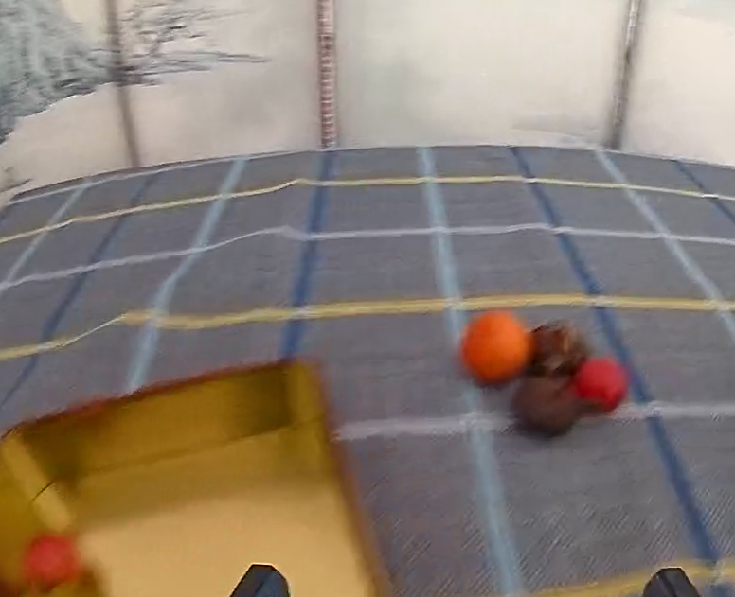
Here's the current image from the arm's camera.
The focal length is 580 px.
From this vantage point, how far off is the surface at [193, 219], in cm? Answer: 53 cm
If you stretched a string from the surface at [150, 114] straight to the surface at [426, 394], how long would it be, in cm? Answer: 101 cm
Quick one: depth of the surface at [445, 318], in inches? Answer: 15 in
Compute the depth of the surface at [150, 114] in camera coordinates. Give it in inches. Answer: 43 in
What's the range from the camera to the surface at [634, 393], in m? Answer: 0.31 m
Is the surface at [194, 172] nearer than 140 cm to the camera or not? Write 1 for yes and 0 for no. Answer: 1
